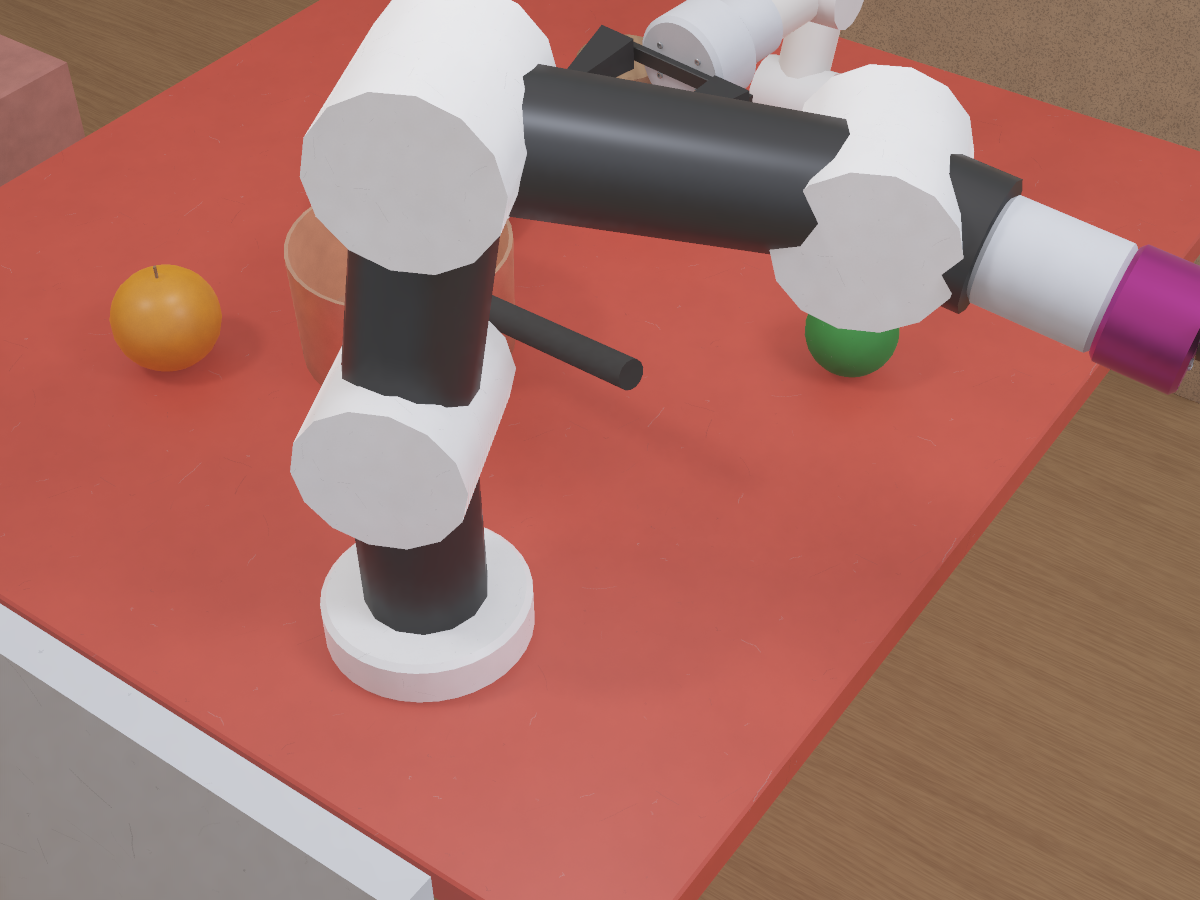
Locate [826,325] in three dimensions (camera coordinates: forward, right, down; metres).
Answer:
(1.278, 0.166, -0.091)

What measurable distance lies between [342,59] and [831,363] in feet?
2.157

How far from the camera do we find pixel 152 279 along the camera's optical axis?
51.03 inches

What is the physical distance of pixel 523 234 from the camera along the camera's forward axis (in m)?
1.464

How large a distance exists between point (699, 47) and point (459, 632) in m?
0.432

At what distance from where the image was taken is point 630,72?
1.416m

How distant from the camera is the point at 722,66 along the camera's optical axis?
119.4cm

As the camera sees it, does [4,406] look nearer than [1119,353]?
No

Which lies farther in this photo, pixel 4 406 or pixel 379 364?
pixel 4 406

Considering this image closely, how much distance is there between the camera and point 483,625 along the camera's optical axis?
1.090 metres

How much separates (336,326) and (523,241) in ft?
0.825

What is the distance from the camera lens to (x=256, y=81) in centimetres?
165.7

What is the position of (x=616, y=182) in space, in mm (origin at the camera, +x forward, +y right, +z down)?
(879, 8, -135)

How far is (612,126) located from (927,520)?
1.476 feet

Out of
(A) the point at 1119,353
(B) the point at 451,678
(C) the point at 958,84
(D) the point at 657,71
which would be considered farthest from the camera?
(C) the point at 958,84

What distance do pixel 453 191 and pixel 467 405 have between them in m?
0.178

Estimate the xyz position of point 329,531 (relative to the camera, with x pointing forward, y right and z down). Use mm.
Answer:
(1204, -187, 56)

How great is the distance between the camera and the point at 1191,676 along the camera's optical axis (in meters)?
2.057

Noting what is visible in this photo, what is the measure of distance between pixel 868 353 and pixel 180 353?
50.9 centimetres

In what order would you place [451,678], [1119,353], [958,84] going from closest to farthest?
[1119,353], [451,678], [958,84]

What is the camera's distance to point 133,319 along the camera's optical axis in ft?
4.217

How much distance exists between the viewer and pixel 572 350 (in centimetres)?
116.9
